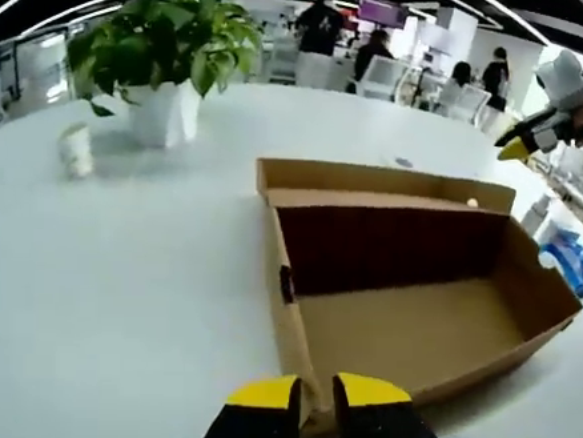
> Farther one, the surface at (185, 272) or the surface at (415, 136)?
surface at (415, 136)
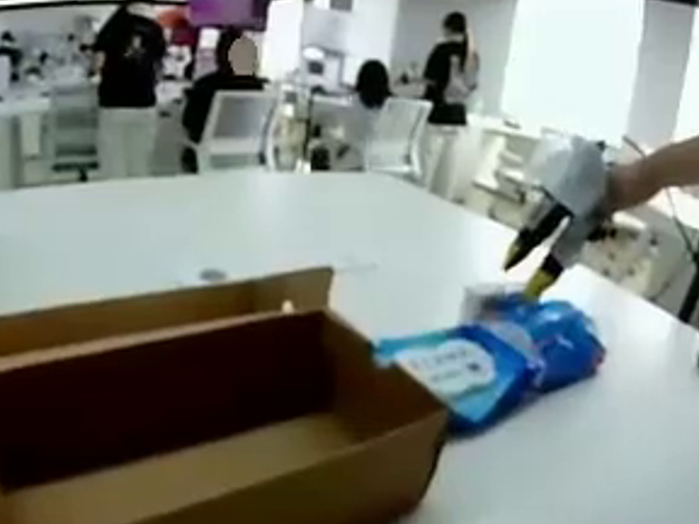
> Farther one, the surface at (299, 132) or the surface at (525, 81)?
surface at (525, 81)
